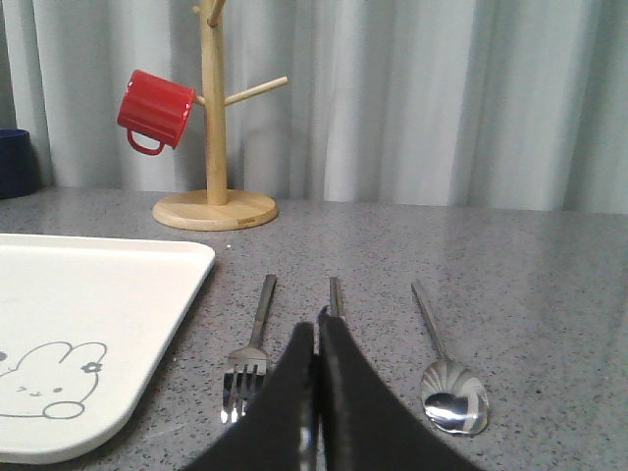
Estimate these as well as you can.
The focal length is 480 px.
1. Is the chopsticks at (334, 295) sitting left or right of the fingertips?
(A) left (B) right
B
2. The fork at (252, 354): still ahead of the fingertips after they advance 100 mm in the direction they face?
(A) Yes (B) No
A
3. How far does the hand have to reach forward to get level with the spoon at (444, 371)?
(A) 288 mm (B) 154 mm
B
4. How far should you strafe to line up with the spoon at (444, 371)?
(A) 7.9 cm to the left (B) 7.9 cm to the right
B
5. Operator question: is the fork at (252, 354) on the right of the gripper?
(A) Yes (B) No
B
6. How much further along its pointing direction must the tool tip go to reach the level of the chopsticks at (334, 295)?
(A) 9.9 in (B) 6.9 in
A
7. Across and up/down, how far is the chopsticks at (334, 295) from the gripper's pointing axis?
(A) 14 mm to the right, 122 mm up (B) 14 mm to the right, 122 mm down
B
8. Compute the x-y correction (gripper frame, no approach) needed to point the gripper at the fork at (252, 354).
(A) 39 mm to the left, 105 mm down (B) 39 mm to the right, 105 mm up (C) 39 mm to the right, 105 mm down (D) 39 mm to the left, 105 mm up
A
